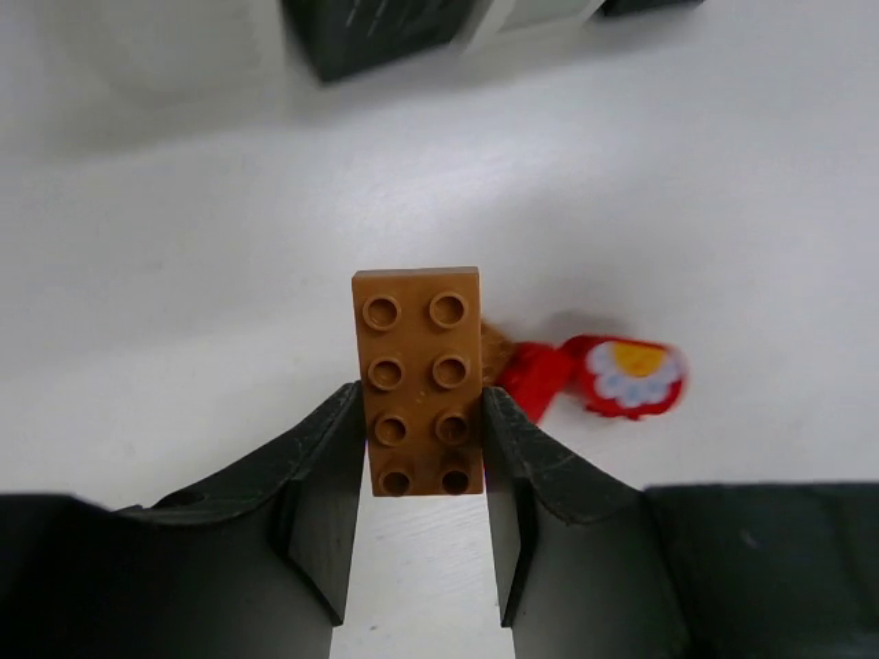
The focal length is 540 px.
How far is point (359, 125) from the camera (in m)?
0.282
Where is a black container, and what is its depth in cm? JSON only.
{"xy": [377, 26], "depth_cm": 22.6}
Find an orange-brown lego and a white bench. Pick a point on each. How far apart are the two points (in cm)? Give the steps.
Orange-brown lego: pixel (418, 371), depth ~ 13.7 cm
White bench: pixel (192, 275), depth ~ 26.6 cm
Difference in the image plane ~ 12.4 cm
Depth difference = 26.6 - 13.7 = 12.9 cm
Distance = sqrt(difference in the image plane**2 + depth difference**2) = sqrt(12.4**2 + 12.9**2) = 17.9 cm
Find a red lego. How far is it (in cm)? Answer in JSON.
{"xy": [529, 376], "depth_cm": 27.3}
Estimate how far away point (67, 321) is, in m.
0.254
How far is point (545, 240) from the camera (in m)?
0.306
